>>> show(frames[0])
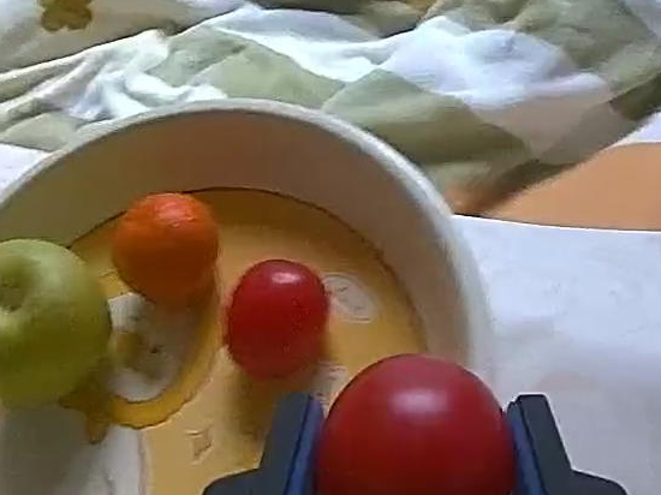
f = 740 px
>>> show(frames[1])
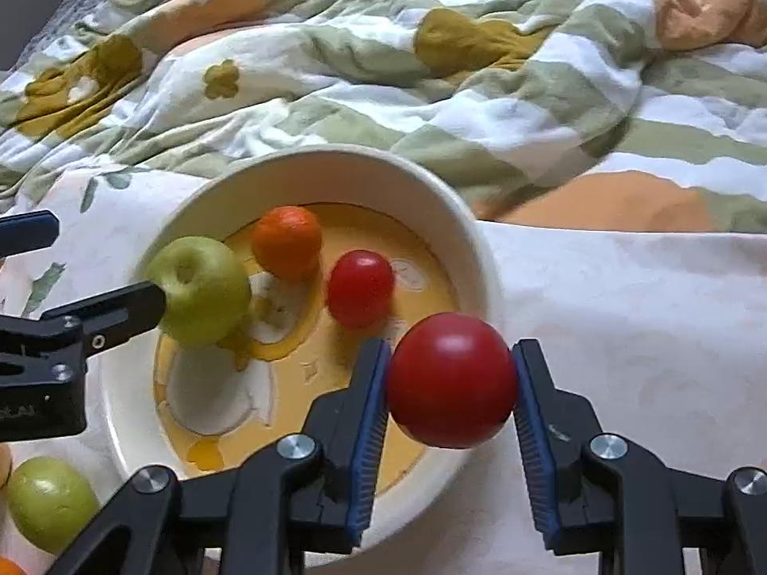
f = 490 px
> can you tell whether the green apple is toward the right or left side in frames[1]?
left
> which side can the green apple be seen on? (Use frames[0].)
left
